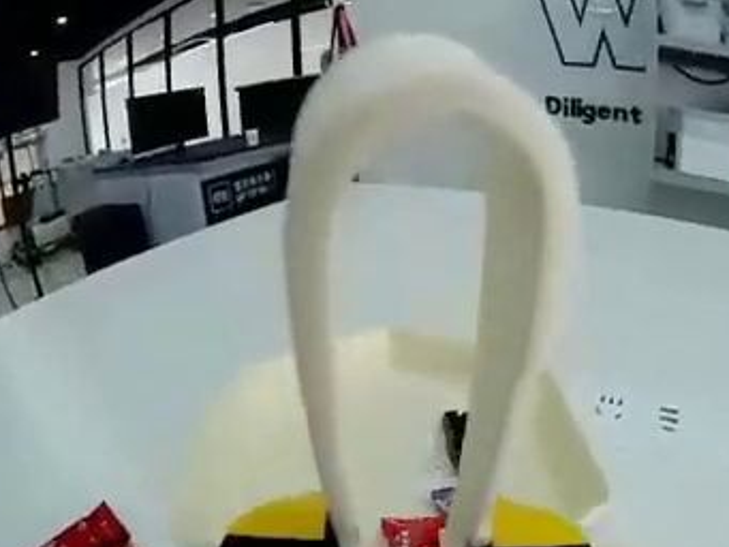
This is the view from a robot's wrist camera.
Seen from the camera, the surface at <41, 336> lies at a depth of 41.4 cm.
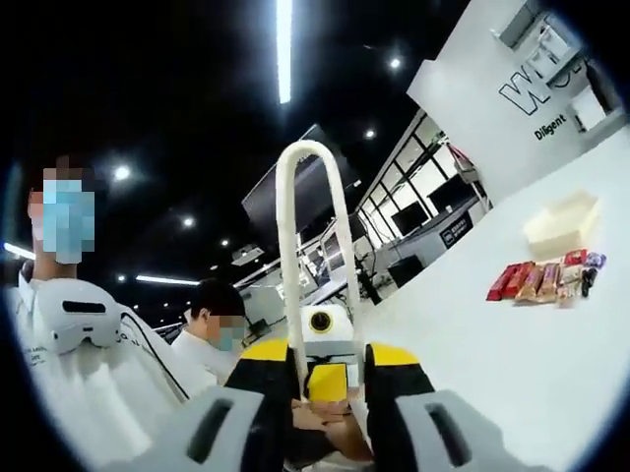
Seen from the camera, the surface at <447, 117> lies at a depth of 237.0 cm.
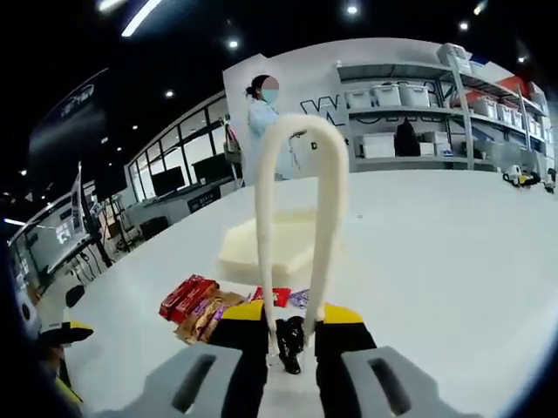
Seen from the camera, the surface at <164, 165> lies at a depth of 425.8 cm.
